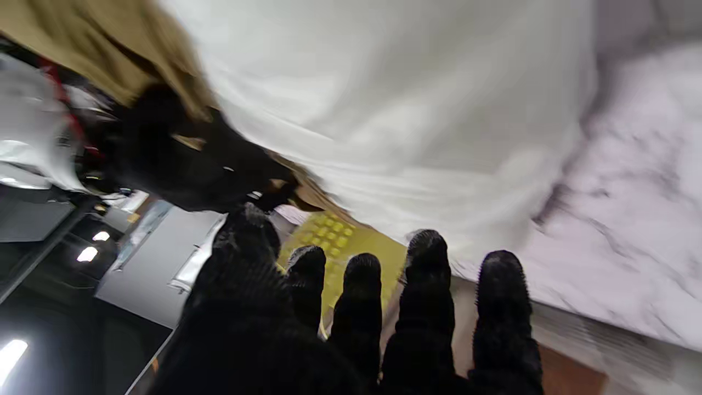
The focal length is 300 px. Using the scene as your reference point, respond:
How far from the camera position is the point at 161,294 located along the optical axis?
3.787 m

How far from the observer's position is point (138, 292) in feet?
12.042

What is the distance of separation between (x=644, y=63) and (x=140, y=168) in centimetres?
32.6

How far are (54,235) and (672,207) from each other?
1502 mm

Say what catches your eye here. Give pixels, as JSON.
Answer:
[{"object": "pillowcase", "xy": [395, 102]}]

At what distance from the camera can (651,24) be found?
13.5cm

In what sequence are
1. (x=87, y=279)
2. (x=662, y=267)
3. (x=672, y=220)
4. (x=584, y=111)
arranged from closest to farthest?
(x=584, y=111) → (x=672, y=220) → (x=662, y=267) → (x=87, y=279)

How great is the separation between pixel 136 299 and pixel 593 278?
4525mm

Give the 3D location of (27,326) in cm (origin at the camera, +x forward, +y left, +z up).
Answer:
(288.1, 312.5, -115.2)

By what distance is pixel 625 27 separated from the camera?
0.141 meters

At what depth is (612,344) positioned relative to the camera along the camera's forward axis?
408 millimetres

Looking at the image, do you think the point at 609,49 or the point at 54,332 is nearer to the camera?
the point at 609,49

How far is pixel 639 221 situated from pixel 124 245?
14.385 ft

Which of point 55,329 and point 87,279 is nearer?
point 55,329

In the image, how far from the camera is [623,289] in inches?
12.60

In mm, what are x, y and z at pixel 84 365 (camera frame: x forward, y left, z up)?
(3071, 2708, -1626)

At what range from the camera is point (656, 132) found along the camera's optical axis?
0.172m

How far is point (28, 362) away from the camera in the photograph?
2.735 m
